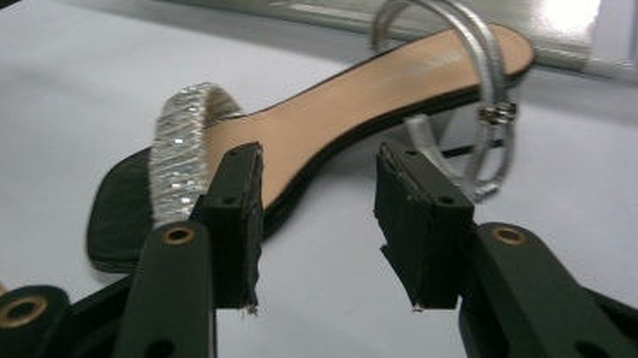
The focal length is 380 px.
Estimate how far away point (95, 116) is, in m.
0.289
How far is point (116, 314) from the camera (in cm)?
6.4
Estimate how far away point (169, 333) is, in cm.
4.9
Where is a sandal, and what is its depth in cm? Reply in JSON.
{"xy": [418, 78], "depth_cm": 18.7}
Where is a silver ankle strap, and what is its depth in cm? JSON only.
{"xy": [497, 111], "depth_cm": 13.9}
